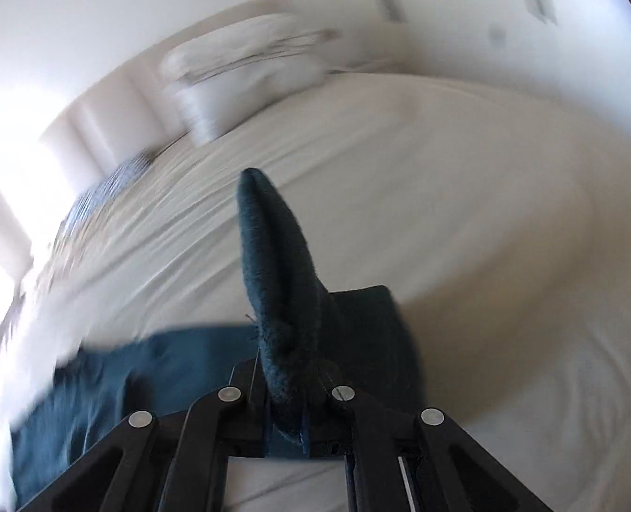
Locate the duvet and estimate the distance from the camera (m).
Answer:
(386, 179), 0.446 m

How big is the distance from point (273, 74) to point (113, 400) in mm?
1235

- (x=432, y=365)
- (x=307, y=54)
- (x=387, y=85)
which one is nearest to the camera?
(x=432, y=365)

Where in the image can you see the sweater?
[278,280]

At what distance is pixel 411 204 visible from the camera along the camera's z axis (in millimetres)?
383

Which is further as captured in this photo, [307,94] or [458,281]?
[307,94]

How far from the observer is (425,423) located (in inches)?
2.55

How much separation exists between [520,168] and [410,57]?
140.8cm

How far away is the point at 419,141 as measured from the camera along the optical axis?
50.4 centimetres

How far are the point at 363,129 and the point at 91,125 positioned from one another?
1743 millimetres

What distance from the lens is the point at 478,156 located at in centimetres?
41.2

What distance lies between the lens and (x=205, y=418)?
6.3 centimetres

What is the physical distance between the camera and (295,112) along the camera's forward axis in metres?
0.939

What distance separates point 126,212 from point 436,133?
3.380 ft

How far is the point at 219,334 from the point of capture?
30.3 cm

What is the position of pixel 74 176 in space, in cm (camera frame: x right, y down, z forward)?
(-157.1, -55.9, 141.2)

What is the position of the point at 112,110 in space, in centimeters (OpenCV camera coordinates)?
(-121.6, -92.8, 132.7)

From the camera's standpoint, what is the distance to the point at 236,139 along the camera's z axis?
97.0cm

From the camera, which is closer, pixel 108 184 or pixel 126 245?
pixel 126 245
